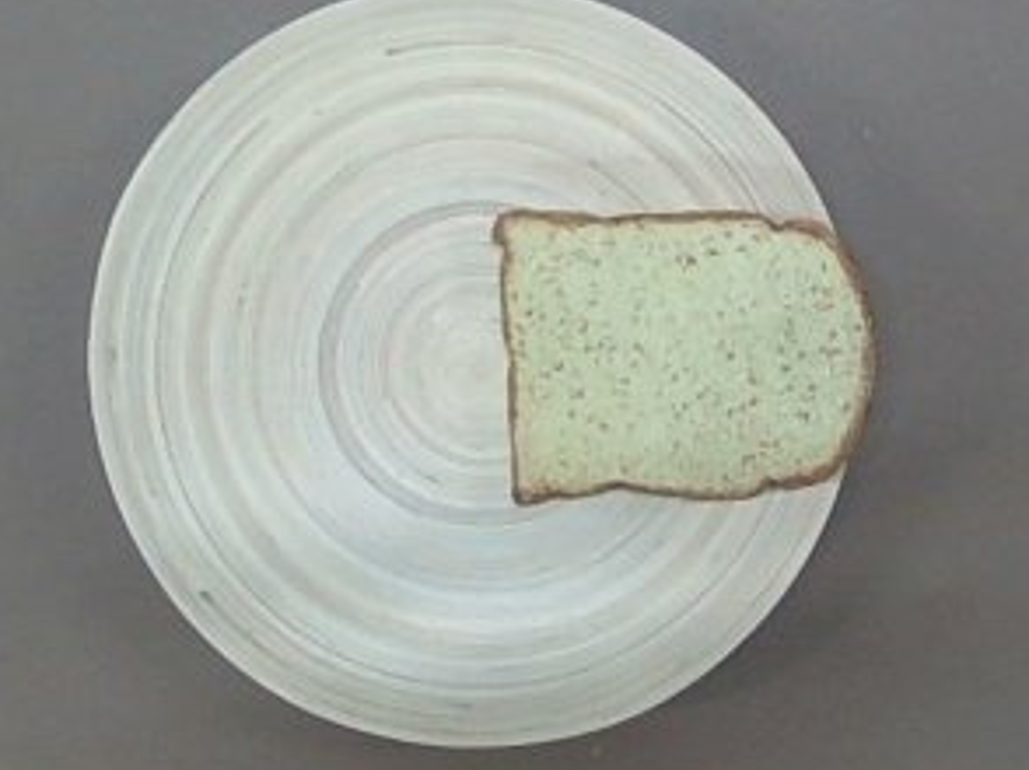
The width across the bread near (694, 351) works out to 14 cm.
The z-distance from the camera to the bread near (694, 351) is 51 cm.
